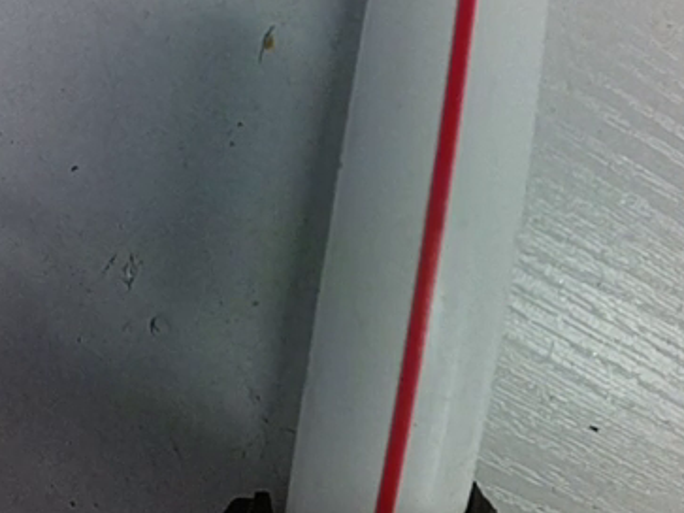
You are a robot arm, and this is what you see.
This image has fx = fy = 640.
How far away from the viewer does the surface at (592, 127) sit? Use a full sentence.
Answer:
The camera's distance to the surface at (592, 127) comes out to 9.4 cm.
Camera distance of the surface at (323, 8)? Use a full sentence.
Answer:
From the look of it, the surface at (323, 8) is 9.5 cm from the camera.
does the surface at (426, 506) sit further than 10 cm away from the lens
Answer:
no
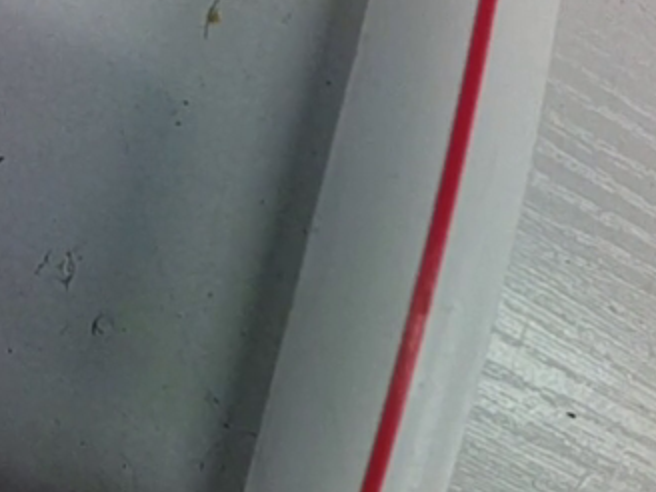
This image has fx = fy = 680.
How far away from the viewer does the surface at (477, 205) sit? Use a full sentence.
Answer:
The camera's distance to the surface at (477, 205) comes out to 9.1 cm.
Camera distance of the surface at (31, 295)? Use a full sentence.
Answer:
From the look of it, the surface at (31, 295) is 9.2 cm from the camera.
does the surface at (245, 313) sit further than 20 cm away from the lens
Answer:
no
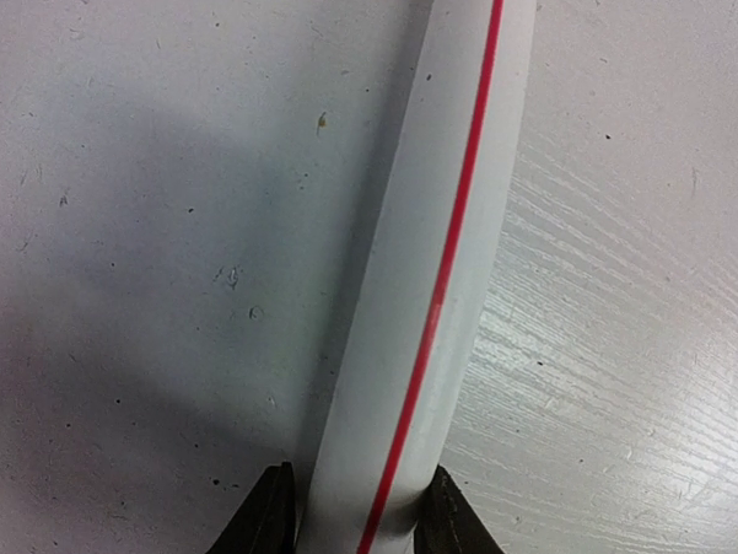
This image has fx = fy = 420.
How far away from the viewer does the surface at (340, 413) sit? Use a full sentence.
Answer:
The camera's distance to the surface at (340, 413) comes out to 8.9 cm.
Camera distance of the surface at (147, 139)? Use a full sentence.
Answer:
From the look of it, the surface at (147, 139) is 9.2 cm from the camera.
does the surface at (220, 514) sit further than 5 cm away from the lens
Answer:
yes
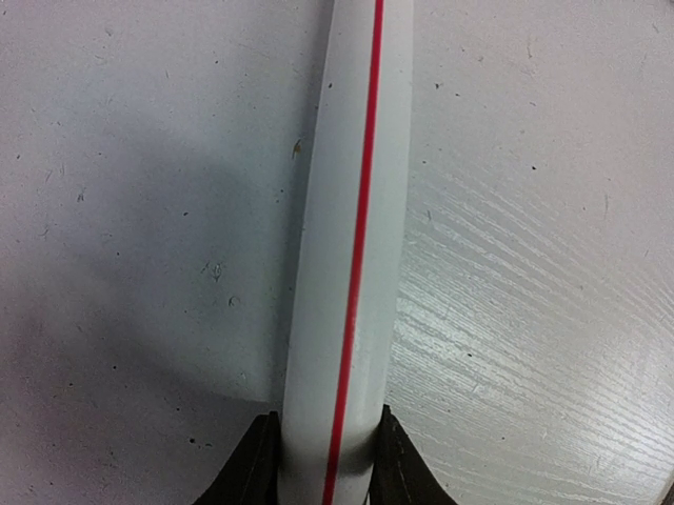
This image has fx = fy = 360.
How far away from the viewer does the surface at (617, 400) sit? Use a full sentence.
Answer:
The camera's distance to the surface at (617, 400) comes out to 10.1 cm.
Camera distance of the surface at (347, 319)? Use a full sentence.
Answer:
From the look of it, the surface at (347, 319) is 8.8 cm from the camera.
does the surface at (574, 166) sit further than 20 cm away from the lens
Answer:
no
